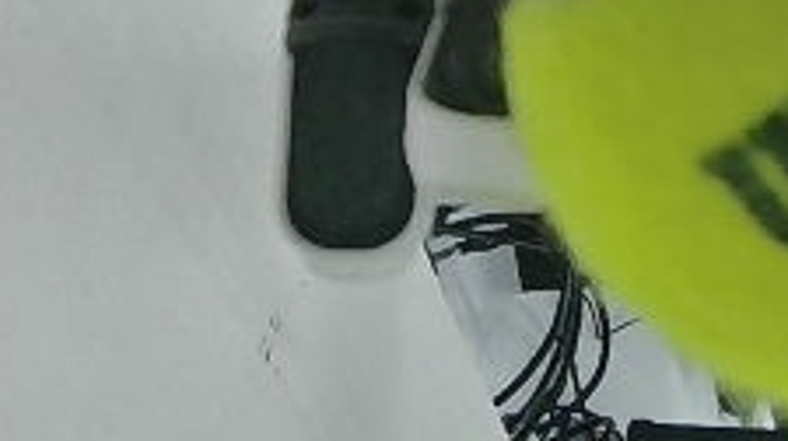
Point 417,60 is 9.4 inches above the table.
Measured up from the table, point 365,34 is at 9.2 inches.
